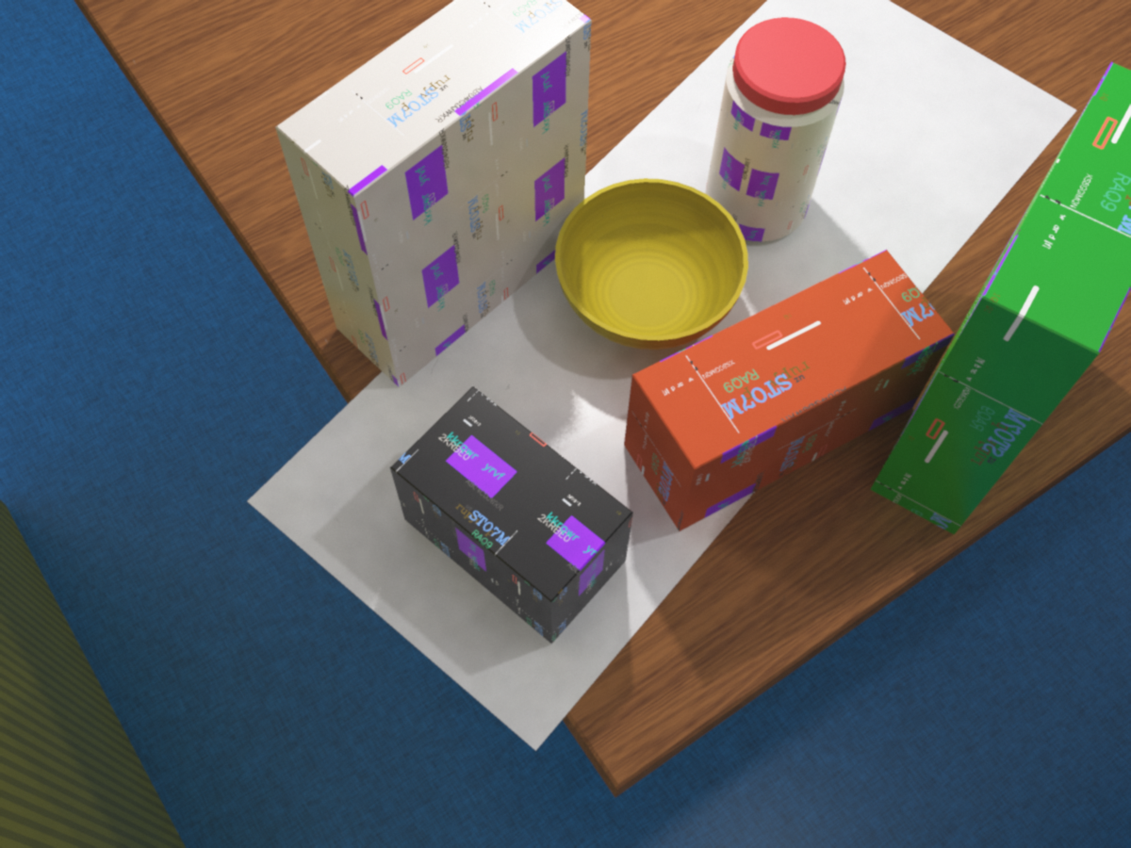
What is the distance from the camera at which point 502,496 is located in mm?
676

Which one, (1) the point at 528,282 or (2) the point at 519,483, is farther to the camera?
(1) the point at 528,282

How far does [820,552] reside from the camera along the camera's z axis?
74.7 cm

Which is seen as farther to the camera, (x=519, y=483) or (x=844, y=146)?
(x=844, y=146)

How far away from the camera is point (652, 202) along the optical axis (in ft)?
2.689

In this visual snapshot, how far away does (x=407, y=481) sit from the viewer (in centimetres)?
68.0

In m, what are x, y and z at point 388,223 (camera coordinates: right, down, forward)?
(-0.092, -0.105, 0.652)

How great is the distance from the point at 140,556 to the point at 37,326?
0.420 metres

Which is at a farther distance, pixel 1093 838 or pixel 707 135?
pixel 1093 838

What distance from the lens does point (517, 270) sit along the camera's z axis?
806mm

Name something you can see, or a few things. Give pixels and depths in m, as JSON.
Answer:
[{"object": "box", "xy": [443, 172], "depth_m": 0.659}]

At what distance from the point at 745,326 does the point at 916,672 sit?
1079 millimetres

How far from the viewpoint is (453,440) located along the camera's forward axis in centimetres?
69.0

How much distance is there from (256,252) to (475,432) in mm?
246

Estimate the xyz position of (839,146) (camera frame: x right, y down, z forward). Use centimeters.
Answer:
(19.3, -19.6, 88.1)

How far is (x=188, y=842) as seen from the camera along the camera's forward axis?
154.5 centimetres

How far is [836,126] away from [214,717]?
1138 millimetres

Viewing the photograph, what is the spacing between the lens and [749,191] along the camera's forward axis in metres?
0.793
